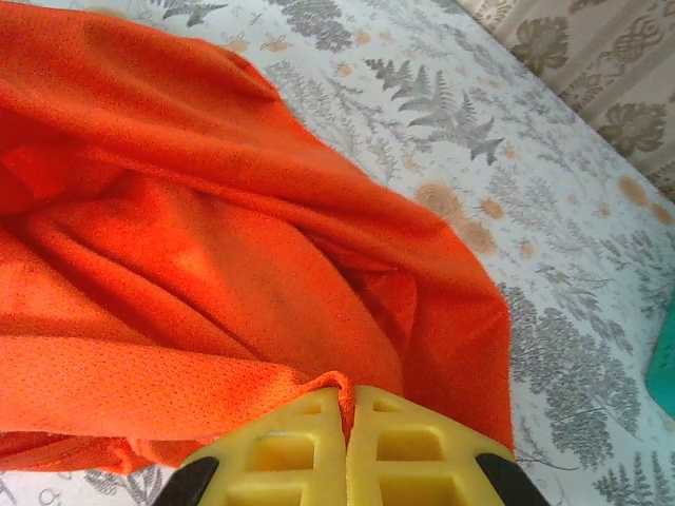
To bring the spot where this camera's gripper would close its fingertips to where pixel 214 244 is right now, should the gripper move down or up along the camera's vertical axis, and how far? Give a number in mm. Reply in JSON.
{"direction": "up", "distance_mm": 39}

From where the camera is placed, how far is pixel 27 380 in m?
0.099

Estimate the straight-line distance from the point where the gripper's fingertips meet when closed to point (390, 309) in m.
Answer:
0.149

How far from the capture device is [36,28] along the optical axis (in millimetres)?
148

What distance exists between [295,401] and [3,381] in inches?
2.90

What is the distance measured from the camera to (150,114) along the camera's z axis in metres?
0.181

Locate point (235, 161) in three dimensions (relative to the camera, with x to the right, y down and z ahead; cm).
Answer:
(-4.8, -4.2, 18.8)

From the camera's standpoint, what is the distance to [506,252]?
34.5 centimetres

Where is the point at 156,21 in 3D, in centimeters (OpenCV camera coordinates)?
(-14.7, -18.4, 32.5)

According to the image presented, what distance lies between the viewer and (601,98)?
46.6cm

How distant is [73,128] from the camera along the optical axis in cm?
15.1

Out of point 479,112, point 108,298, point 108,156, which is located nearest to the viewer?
point 108,298

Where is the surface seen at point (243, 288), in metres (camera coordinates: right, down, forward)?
(-0.038, 0.014, 0.161)

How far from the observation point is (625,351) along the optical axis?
0.342 meters

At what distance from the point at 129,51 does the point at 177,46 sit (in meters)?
0.030

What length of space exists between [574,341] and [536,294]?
4.6 cm

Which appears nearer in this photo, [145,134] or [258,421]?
[258,421]

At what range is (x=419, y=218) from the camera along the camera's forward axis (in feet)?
0.823

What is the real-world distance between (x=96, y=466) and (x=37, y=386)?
0.368ft

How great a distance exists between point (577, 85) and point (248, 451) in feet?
1.804

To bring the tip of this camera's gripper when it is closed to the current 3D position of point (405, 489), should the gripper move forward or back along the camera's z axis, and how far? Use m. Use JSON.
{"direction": "back", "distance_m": 0.034}

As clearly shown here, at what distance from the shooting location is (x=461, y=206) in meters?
0.350

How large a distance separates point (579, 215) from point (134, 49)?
39.5cm

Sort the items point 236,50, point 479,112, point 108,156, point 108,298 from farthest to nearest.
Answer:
point 479,112
point 236,50
point 108,156
point 108,298

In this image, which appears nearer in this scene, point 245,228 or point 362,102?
point 245,228

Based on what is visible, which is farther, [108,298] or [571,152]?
[571,152]

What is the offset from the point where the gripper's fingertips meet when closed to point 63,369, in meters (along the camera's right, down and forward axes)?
(-0.071, -0.006, 0.009)
